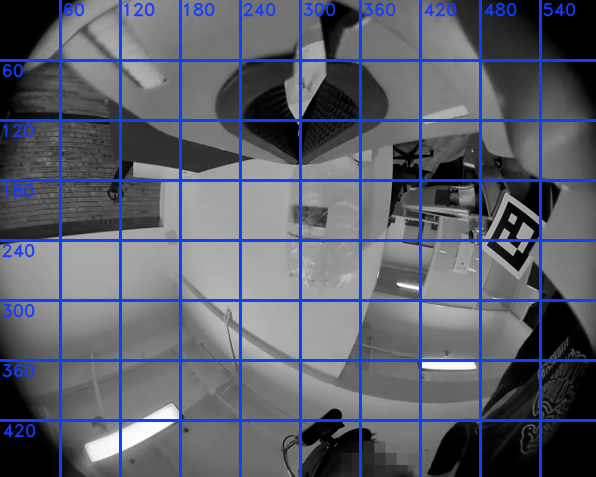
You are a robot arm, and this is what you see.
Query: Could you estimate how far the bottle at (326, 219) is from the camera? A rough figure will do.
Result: roughly 0.4 m
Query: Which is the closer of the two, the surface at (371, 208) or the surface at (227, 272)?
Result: the surface at (371, 208)
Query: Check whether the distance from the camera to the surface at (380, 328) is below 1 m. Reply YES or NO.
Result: NO
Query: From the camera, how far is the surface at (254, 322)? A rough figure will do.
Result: roughly 1.0 m
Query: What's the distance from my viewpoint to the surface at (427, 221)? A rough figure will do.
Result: roughly 3.2 m
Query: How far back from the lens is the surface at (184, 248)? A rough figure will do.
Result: roughly 1.5 m
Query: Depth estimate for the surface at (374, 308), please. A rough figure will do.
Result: roughly 2.2 m
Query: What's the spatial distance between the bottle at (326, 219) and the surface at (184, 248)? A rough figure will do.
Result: roughly 1.9 m
